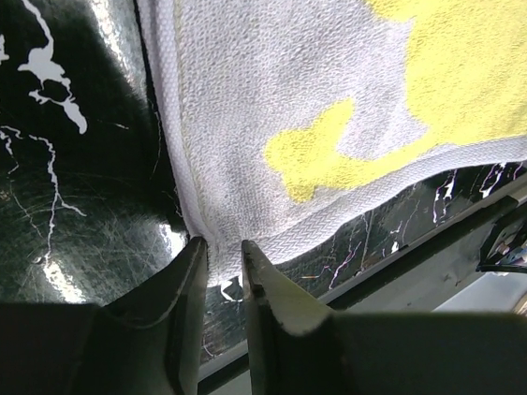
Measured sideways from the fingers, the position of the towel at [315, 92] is 0.035 metres to the right.
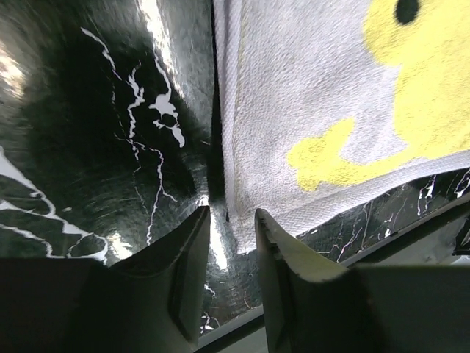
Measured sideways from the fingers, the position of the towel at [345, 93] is 0.060 metres to the right.
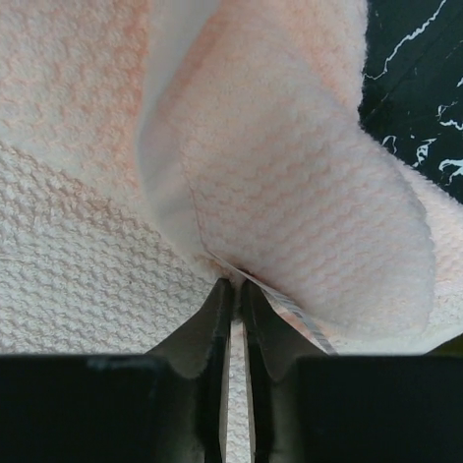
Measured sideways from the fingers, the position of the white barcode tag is 0.019 metres to the right.
